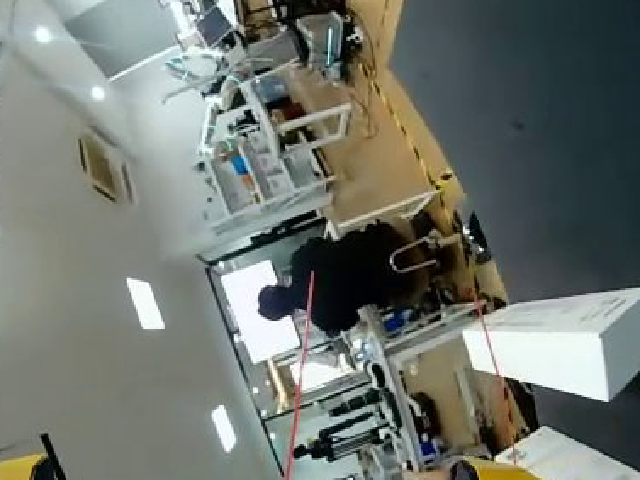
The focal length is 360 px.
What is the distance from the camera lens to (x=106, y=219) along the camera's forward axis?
3.31m

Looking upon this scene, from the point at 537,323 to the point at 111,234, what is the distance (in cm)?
384.1

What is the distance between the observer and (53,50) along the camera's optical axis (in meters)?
3.10

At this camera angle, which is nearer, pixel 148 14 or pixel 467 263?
pixel 467 263

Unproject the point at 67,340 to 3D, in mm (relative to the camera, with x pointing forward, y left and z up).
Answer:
(1932, 1721, -629)

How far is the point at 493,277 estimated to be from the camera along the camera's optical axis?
6.144ft

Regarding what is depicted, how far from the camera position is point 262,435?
5.63m

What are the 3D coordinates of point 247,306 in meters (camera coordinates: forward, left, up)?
(2.224, 0.465, -0.420)

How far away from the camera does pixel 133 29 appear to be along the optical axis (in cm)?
441.0

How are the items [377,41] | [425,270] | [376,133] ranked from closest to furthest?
1. [425,270]
2. [377,41]
3. [376,133]

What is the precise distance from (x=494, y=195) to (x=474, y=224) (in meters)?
1.51

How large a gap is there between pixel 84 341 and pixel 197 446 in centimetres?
191.8

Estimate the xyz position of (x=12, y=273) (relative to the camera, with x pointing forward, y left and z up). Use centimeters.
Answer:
(160.8, 187.2, -11.4)

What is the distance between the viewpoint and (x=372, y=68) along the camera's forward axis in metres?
2.28

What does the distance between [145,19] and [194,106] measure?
5.709ft

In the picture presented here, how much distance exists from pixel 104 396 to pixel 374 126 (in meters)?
2.92

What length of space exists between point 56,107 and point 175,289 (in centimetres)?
294.5

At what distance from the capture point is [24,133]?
2167mm

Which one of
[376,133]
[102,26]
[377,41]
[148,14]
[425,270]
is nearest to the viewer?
[425,270]

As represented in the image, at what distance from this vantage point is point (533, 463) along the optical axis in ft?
1.21

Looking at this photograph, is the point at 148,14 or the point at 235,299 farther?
the point at 148,14

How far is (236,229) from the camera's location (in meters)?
5.00

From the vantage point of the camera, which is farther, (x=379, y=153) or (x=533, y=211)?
(x=379, y=153)
